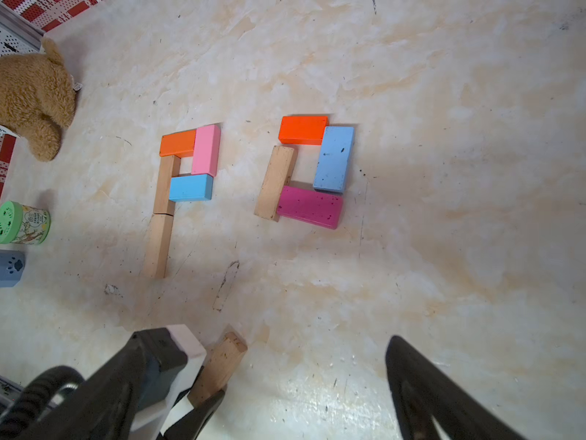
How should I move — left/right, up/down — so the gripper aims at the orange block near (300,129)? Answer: 4 centimeters right / 5 centimeters up
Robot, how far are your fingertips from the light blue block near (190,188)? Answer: 24 centimeters
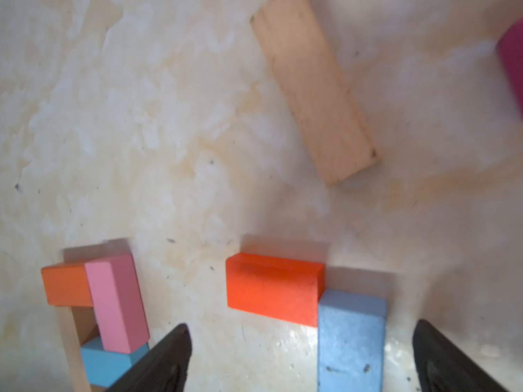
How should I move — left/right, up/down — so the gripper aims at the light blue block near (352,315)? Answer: 2 centimeters right / 1 centimeter up
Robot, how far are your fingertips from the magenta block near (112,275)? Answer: 14 centimeters
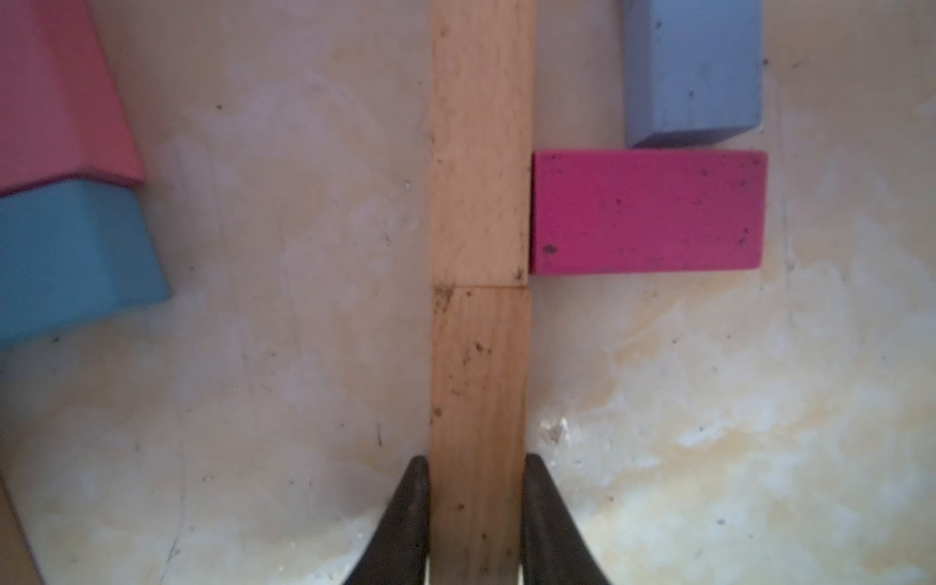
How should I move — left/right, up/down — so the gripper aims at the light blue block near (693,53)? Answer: 5 centimeters right / 10 centimeters up
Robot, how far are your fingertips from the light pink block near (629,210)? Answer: 8 centimeters
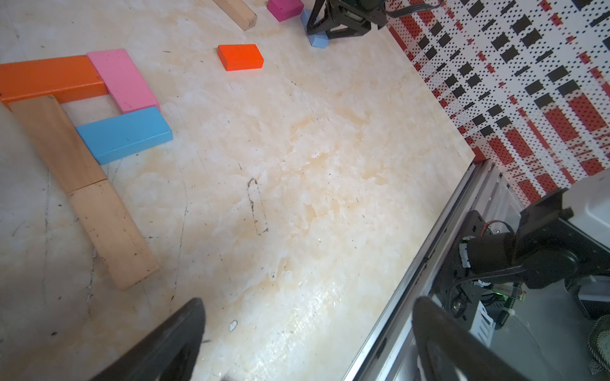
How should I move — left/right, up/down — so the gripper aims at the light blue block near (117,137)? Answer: 16 centimeters left / 4 centimeters up
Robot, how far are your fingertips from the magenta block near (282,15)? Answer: 38 centimeters
